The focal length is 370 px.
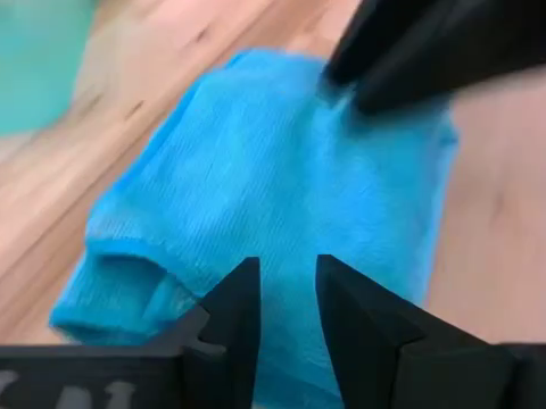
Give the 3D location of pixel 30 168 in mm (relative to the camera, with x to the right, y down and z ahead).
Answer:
(-122, -18, 177)

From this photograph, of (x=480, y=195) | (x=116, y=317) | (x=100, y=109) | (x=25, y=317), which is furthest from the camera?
(x=100, y=109)

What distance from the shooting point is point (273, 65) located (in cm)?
16.8

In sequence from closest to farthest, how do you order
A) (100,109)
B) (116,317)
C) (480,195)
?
(116,317) → (480,195) → (100,109)

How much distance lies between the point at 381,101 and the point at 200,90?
7.4 centimetres

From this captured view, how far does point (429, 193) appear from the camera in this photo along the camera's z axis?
142 mm

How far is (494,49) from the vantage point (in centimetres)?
10.7

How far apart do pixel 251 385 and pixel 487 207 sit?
130 mm

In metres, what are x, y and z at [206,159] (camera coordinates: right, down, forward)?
(-0.025, -0.017, 0.135)

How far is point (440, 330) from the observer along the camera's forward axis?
64mm

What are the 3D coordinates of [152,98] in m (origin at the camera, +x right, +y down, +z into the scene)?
(-0.069, -0.061, 0.207)

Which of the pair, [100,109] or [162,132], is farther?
[100,109]

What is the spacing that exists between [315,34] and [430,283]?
0.175 metres

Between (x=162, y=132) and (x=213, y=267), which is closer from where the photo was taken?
(x=213, y=267)

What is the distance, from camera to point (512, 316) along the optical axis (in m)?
0.133

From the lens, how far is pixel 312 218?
0.422 ft

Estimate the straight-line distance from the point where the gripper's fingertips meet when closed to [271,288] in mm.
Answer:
10

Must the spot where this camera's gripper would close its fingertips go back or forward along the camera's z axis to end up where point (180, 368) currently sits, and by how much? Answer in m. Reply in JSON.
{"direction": "back", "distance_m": 0.075}

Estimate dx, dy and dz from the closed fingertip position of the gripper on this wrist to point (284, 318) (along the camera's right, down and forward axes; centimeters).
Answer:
(0.0, 1.5, 0.3)

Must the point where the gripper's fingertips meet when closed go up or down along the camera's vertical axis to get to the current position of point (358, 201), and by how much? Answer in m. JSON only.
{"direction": "up", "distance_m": 0.021}

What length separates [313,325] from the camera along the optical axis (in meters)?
0.113

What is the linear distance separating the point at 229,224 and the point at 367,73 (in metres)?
0.078

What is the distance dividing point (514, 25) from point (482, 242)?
8.2cm

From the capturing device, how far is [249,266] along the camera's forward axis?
96 mm

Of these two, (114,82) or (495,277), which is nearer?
(495,277)

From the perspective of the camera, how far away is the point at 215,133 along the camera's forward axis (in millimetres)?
141

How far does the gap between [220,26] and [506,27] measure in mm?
193
